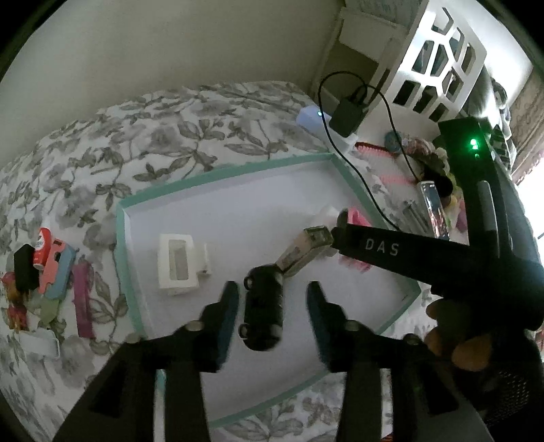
**Question:** How far off is pixel (300,101) from whoever took this picture?
a: 9 in b: 16 in
**Answer:** b

**Question:** Distance of the tray at (126,258) relative to pixel (369,68)?
a: 5 in b: 22 in c: 13 in d: 8 in
**Answer:** b

**Question:** In this picture, how far from the camera is the tray at (126,258)?
a: 12 in b: 2 in c: 3 in d: 6 in
**Answer:** d

**Question:** Which of these is closer to the viewer: pixel (436,207) or pixel (240,367)?
a: pixel (240,367) b: pixel (436,207)
**Answer:** a

**Question:** I want to know how far pixel (436,207) is from pixel (300,101).
a: 8 in b: 41 in c: 14 in d: 24 in
**Answer:** c

